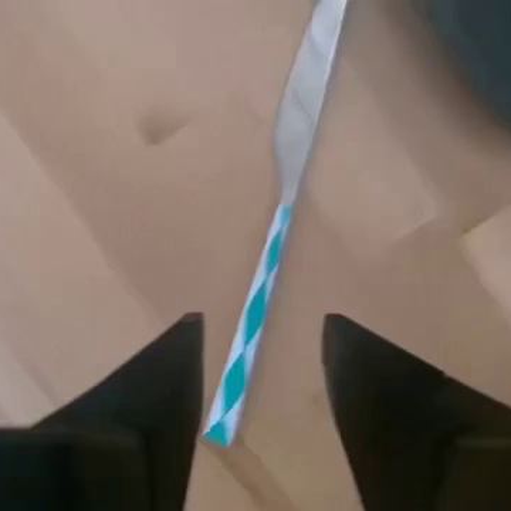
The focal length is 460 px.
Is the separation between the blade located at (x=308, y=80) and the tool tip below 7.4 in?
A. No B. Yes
B. Yes
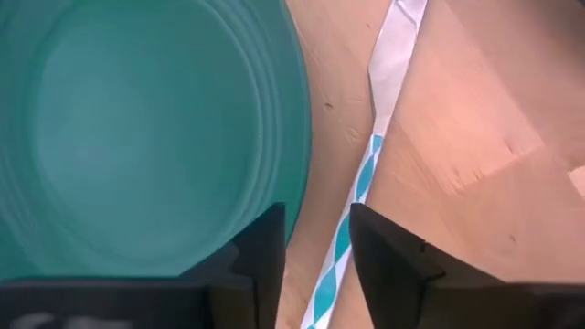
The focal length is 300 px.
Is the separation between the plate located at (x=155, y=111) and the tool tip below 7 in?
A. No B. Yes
B. Yes
